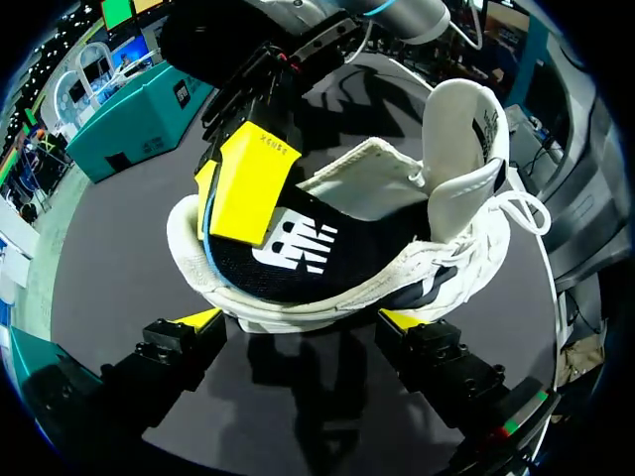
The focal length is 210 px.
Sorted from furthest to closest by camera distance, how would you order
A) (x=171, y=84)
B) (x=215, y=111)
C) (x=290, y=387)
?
(x=171, y=84)
(x=290, y=387)
(x=215, y=111)

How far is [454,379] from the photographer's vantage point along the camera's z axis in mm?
43

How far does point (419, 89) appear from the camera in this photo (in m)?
0.404

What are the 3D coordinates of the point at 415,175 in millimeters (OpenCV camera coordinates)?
(67, -40, 119)

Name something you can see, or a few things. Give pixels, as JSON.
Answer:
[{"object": "dark insole", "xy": [297, 253]}]

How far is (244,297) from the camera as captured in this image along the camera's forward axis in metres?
0.093

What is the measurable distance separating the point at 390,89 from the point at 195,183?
46.5cm

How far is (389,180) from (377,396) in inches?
6.89

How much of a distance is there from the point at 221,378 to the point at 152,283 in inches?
5.30

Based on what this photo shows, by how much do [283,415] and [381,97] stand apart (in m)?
0.534

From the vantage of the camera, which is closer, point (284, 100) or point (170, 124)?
point (284, 100)

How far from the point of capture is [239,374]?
0.150 metres

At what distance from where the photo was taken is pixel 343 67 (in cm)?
45.9

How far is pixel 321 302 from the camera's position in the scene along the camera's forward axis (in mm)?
97

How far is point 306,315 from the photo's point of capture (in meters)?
0.099

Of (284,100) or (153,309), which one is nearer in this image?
(284,100)

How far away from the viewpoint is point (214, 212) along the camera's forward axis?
7.0 cm

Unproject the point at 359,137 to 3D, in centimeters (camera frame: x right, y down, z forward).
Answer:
(7.3, -15.0, 28.4)
